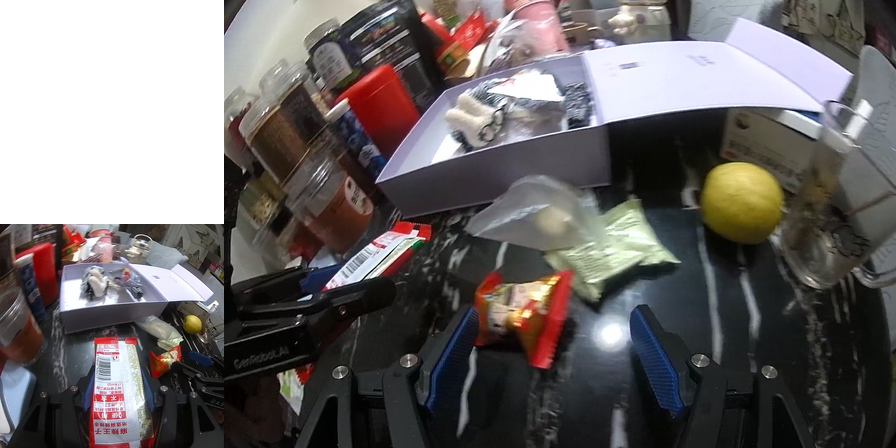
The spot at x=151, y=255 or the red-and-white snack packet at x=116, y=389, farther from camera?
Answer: spot at x=151, y=255
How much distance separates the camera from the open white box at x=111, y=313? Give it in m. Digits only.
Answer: 0.188
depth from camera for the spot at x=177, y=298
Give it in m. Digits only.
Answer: 0.220
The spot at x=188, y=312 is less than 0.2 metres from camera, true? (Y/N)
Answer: N
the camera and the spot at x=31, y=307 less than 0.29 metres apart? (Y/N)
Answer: Y
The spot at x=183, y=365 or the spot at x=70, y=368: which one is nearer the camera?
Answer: spot at x=183, y=365
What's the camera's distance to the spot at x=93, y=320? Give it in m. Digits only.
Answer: 0.188
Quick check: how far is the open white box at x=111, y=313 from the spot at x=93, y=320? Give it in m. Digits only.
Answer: 0.034
